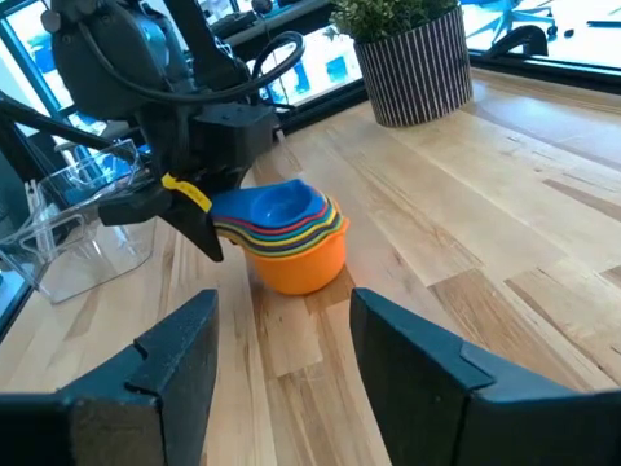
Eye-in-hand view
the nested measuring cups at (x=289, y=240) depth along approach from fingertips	20.9 centimeters
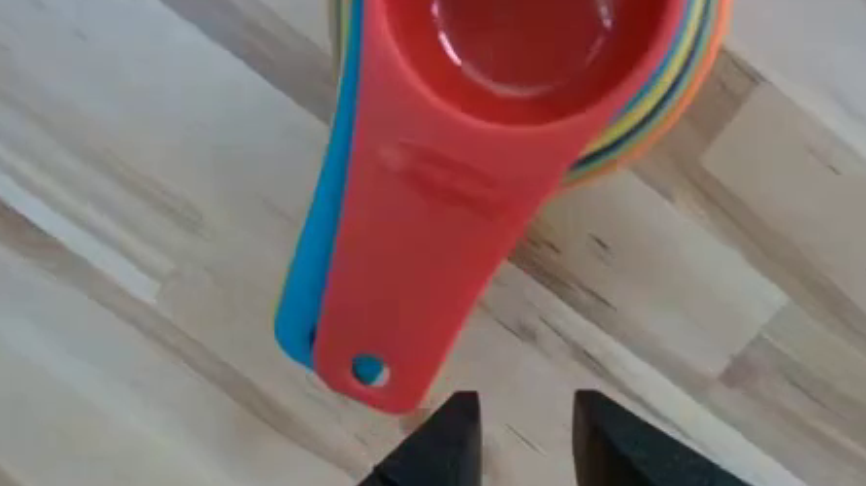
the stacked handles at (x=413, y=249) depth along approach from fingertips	3.4 centimeters
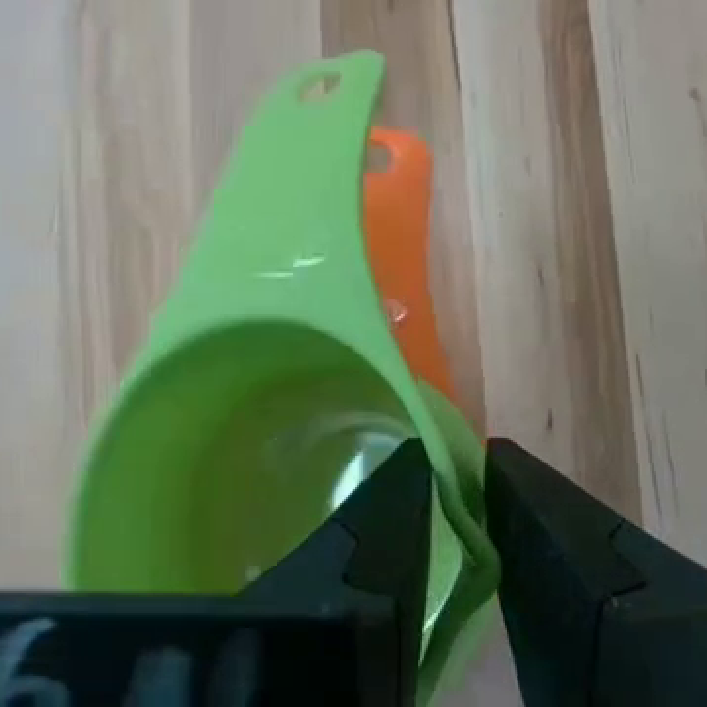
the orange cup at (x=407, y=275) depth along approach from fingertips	9.5 centimeters
